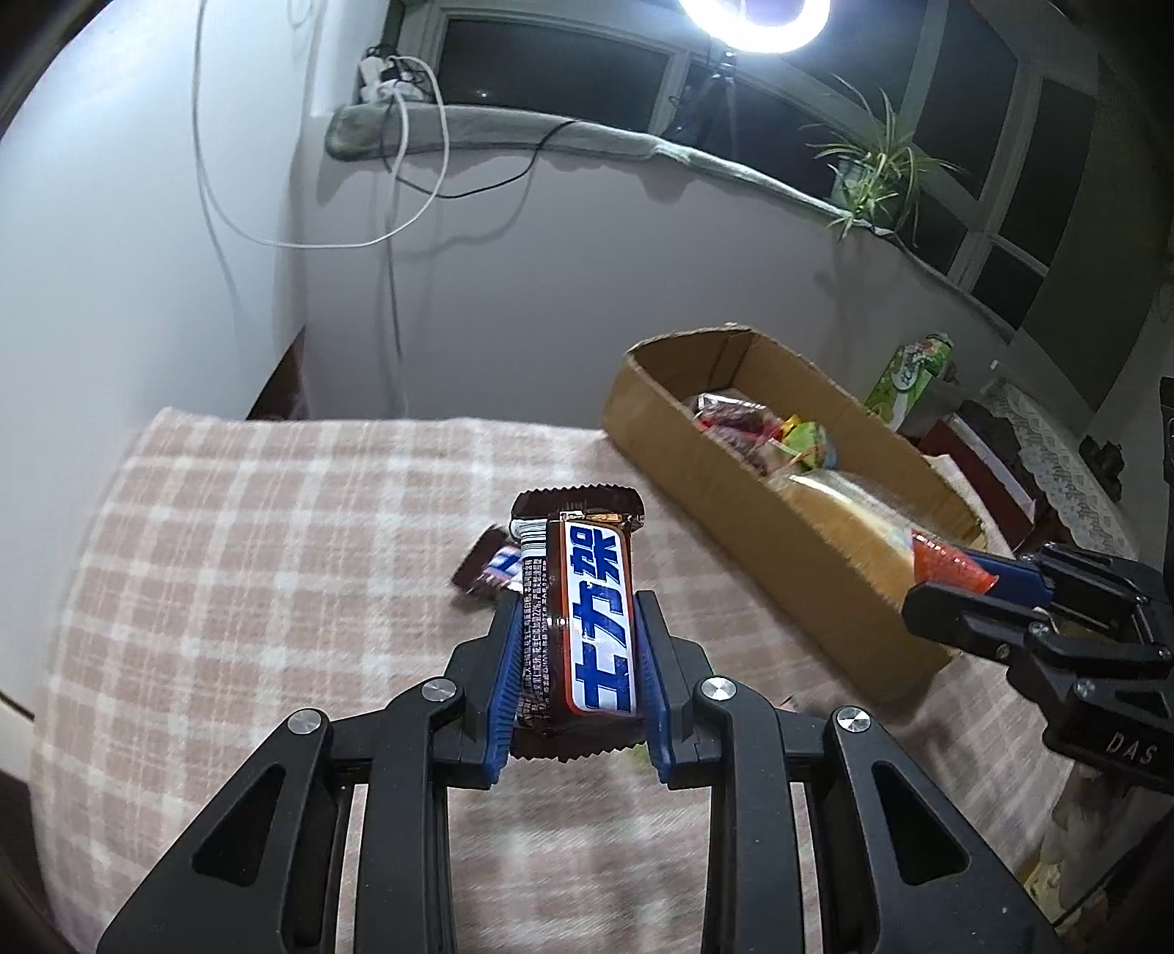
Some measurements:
What does the blue-and-white label located at column 601, row 647 measure across (centimeters)? Leave out the unit.

1.5

So which is further, the blue-and-white label located at column 601, row 647 or the cardboard box located at column 780, row 544?

cardboard box

